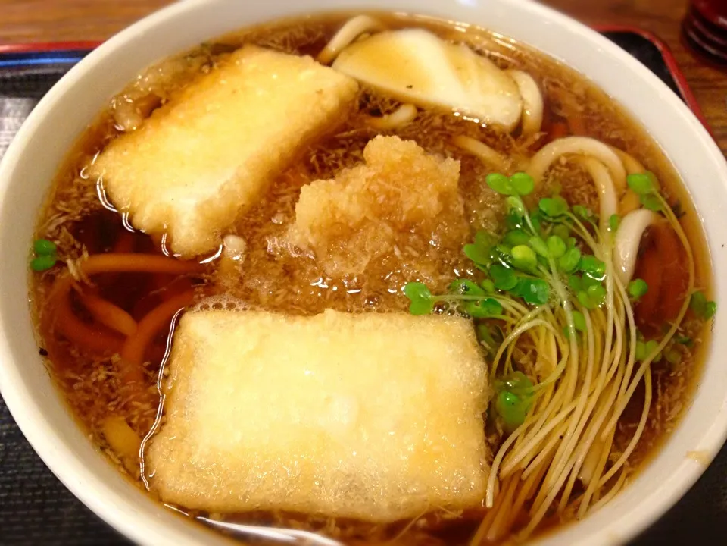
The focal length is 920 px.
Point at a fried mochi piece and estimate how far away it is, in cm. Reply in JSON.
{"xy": [321, 415], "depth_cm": 20.3}
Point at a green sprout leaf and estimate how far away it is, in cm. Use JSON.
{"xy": [513, 400], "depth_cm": 21.3}
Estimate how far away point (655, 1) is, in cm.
31.6
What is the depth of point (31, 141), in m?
0.218
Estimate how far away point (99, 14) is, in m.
0.305
